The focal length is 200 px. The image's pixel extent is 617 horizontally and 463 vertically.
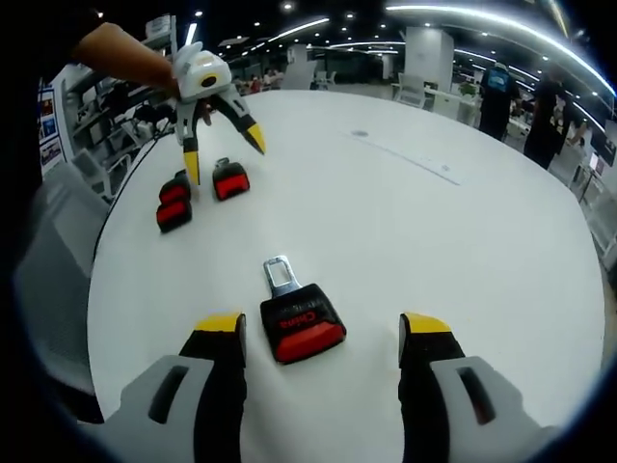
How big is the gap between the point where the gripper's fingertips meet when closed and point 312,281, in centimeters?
4.5

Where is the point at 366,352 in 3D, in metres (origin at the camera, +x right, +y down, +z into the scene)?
(0.036, 0.085, 0.119)

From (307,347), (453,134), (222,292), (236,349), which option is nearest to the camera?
(236,349)

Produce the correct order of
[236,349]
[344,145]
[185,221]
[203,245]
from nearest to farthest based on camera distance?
[236,349] → [203,245] → [185,221] → [344,145]

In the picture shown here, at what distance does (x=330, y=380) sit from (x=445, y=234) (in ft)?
0.608

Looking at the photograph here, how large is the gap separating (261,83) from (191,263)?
550.2 cm

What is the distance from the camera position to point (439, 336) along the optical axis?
7.1 cm

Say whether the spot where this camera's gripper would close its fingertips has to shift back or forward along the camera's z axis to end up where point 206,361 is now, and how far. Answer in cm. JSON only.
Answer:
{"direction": "back", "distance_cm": 6.6}

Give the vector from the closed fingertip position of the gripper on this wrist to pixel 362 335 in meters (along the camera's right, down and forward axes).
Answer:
(0.030, 0.014, 0.003)

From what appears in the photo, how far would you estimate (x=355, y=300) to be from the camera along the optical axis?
150 mm

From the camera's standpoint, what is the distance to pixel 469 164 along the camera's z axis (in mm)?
332

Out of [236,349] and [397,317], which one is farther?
[397,317]

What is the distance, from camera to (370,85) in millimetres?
4171

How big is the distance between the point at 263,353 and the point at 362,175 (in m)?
0.262

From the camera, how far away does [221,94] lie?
0.232m

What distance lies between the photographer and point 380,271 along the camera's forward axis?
169mm

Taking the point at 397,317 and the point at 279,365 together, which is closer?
the point at 279,365

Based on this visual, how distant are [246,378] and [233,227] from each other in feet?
0.538

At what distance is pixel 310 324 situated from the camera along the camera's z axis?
11.8 centimetres

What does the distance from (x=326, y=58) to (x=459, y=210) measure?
623.1 centimetres

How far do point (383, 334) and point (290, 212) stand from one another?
163 millimetres

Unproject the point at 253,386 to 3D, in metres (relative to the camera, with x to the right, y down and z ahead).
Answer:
(-0.041, 0.105, 0.102)

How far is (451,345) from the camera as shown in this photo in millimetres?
61

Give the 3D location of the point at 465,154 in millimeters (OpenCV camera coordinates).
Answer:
(363, -179, 372)

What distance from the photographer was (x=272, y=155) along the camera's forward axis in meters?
0.371

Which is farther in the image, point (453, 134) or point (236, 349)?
point (453, 134)

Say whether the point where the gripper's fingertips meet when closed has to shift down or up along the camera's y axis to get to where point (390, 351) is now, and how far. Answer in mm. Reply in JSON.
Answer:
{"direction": "down", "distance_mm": 24}
